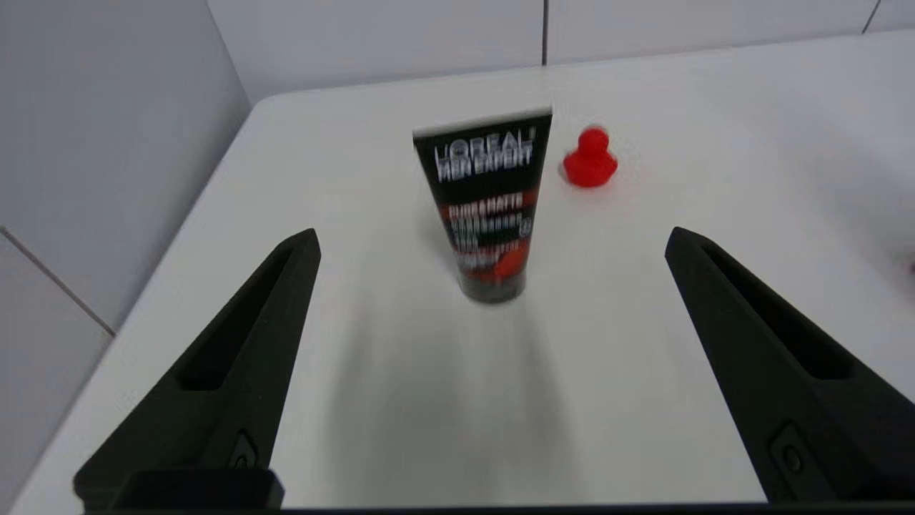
In the actual world, the black tube near (489,207) is how far from the duck near (590,158) in inches?
Answer:
6.5 inches
need width of the duck
Measure in inches.
Answer:
1.6 inches
The duck or the black tube: which one is nearer the camera?
Answer:
the black tube
